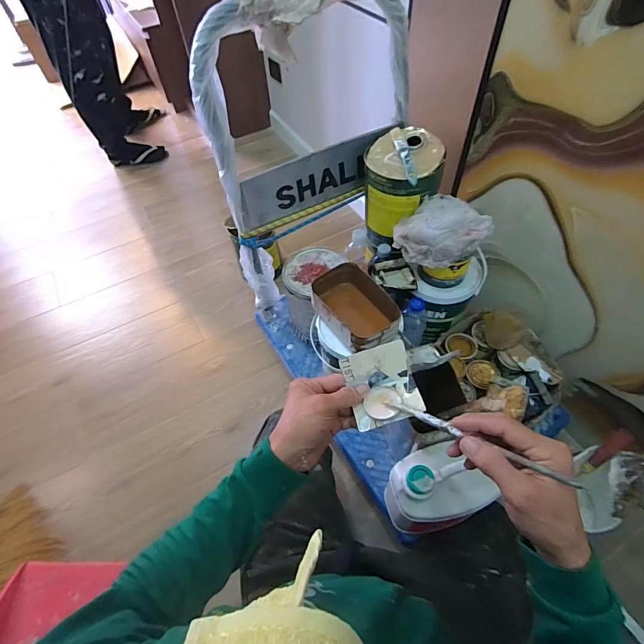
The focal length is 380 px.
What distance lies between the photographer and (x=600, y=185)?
0.634 m

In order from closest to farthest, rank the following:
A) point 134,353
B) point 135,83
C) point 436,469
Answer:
1. point 436,469
2. point 134,353
3. point 135,83

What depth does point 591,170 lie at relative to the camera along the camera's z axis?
0.638 metres

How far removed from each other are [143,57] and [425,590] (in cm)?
255.7

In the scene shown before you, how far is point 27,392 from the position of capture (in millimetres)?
1073

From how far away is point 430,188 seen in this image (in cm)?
75.6

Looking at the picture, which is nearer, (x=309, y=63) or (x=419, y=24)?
(x=419, y=24)

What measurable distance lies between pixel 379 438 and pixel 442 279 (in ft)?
1.188

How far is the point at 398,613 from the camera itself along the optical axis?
1.207ft

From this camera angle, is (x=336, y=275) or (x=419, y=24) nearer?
(x=336, y=275)

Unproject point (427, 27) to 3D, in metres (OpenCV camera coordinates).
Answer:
(0.227, -0.637, 0.816)

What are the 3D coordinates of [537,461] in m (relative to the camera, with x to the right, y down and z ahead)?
(0.178, 0.115, 0.311)

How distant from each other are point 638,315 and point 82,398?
131.1cm

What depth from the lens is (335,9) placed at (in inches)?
40.67

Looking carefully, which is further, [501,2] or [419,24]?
[419,24]

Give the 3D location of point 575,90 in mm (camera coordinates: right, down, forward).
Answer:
(405, -371, 603)

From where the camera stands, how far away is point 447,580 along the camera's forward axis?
0.568 meters

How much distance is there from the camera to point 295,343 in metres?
0.975

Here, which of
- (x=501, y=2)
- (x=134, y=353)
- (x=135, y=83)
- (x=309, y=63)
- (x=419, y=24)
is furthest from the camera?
(x=135, y=83)

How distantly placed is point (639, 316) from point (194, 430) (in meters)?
1.024

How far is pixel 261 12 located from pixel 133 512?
1.059 metres

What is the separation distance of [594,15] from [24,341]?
1556 mm

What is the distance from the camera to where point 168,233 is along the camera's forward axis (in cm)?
154.9
